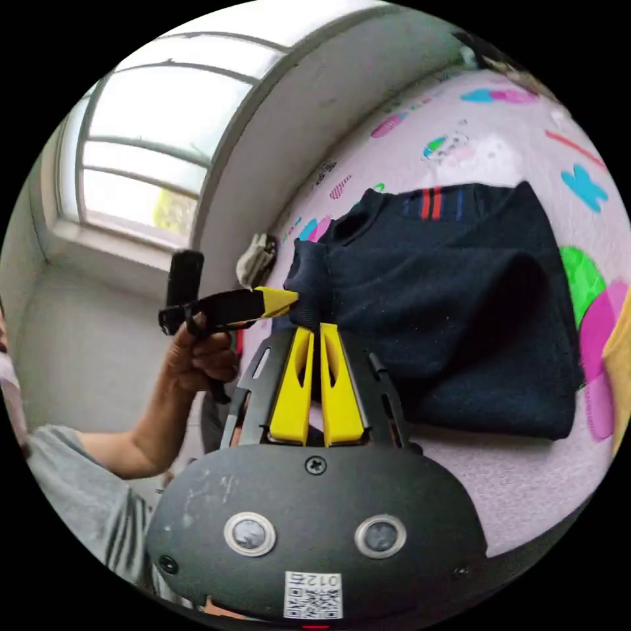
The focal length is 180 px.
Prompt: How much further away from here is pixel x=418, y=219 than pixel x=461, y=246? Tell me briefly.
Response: Behind pixel x=461, y=246, at a greater camera distance, sits pixel x=418, y=219, by 7.5 cm.

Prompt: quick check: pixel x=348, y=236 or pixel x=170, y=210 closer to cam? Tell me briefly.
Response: Between pixel x=348, y=236 and pixel x=170, y=210, the one that comes first in depth is pixel x=348, y=236.

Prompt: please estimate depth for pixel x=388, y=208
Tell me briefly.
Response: The z-distance from the camera to pixel x=388, y=208 is 30.9 cm.

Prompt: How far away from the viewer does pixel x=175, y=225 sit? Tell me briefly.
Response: The distance between the lens and pixel x=175, y=225 is 116.5 cm.

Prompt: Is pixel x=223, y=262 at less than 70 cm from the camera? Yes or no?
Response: no

